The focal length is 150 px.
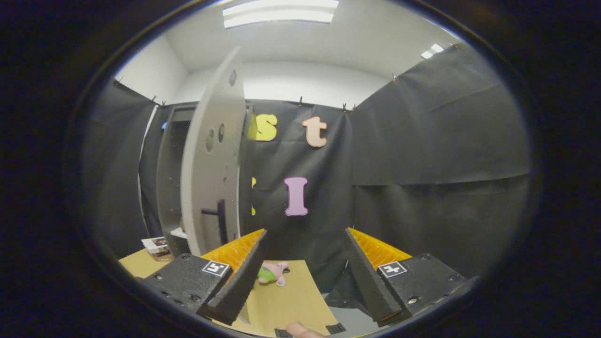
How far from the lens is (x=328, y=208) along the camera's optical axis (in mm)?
1053

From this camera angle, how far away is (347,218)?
1.04 metres

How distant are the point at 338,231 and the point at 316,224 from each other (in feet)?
0.58

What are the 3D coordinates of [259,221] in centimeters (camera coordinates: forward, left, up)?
(98.0, 31.8, -41.5)

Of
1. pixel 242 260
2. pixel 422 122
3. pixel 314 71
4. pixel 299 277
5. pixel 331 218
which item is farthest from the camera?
pixel 314 71

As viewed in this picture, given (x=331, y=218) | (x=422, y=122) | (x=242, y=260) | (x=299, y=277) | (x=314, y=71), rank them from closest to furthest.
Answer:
(x=242, y=260) < (x=422, y=122) < (x=299, y=277) < (x=331, y=218) < (x=314, y=71)

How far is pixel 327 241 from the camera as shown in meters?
1.00

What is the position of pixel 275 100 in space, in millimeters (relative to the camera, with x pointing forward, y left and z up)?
(1149, 253, 693)

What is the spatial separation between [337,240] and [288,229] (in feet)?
1.26

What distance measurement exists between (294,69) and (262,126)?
1.09 meters

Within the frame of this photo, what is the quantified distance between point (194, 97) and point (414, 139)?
80.98 inches

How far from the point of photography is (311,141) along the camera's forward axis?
3.665ft

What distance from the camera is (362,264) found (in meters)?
0.08

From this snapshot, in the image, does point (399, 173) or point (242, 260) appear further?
point (399, 173)

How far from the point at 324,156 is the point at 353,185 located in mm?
339

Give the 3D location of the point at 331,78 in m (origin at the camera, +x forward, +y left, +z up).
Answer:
(1.472, -0.323, 1.279)

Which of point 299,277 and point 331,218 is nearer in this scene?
point 299,277

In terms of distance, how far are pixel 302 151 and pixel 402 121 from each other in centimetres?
72.0

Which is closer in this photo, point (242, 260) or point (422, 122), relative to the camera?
point (242, 260)

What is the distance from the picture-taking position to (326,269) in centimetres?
96.8

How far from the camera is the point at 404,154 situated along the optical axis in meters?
0.64

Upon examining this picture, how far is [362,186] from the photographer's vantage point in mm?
1003

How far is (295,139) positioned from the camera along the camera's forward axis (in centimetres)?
110.7
